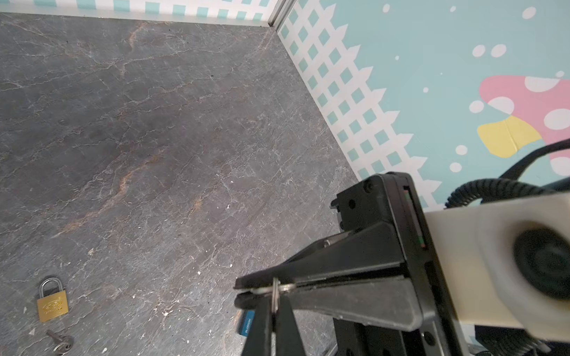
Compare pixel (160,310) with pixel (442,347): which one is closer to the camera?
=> pixel (442,347)
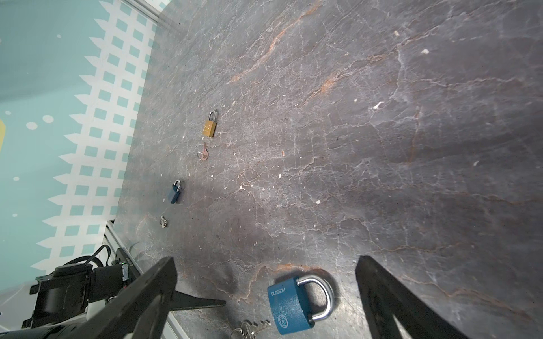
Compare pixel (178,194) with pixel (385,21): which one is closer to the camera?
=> pixel (385,21)
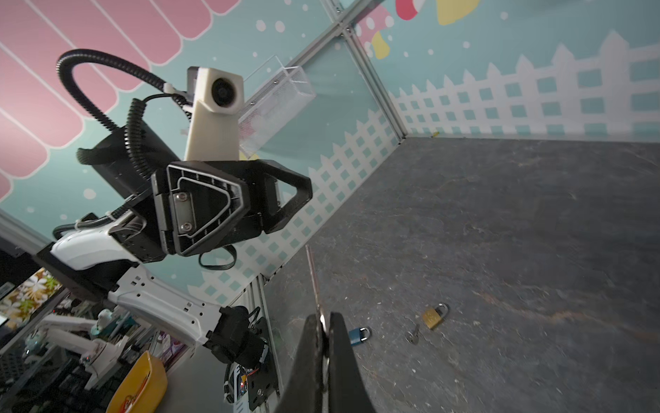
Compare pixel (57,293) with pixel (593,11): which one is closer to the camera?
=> pixel (593,11)
